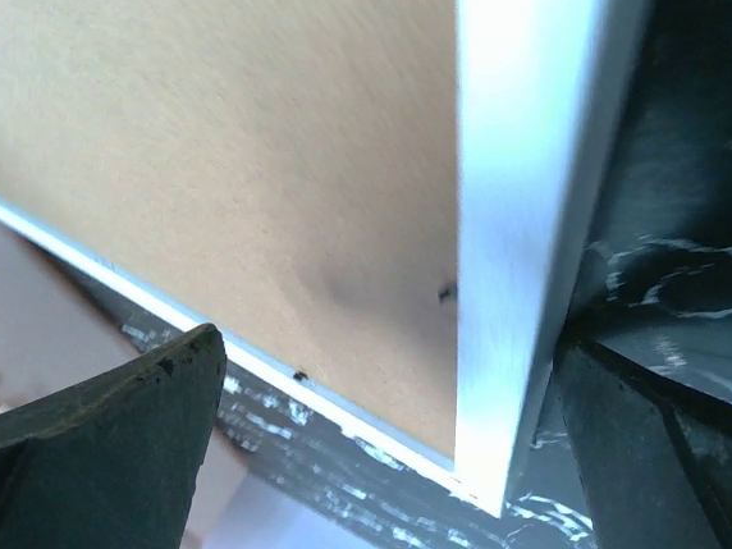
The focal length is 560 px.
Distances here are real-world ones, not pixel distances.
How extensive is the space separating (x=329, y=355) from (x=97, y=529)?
0.451 feet

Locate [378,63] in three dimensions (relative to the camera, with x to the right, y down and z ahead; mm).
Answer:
(2, -40, 105)

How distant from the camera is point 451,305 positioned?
147mm

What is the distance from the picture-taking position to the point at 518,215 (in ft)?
0.341

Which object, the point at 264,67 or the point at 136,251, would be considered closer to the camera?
the point at 264,67

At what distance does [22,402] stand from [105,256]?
0.693 ft

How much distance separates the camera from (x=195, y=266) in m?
0.241

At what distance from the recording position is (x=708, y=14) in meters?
0.073

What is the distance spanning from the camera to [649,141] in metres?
0.091

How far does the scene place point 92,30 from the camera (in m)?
0.157

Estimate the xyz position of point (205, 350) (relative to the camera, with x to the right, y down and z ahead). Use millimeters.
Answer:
(-38, 18, 135)

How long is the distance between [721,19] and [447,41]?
0.133 feet

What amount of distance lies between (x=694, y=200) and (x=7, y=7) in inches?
8.01

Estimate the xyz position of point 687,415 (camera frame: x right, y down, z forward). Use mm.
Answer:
(50, 22, 82)

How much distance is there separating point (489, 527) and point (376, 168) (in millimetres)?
244

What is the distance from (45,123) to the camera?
0.225m

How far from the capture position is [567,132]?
85 mm

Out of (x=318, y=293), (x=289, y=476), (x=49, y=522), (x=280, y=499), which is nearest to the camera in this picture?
(x=49, y=522)

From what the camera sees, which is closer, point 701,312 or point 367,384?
point 701,312

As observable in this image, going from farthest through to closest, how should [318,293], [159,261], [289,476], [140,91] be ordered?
[289,476] → [159,261] → [318,293] → [140,91]

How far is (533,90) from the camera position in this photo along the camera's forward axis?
0.275ft

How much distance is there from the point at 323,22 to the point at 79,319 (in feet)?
1.474

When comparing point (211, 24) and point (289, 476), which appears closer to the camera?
point (211, 24)
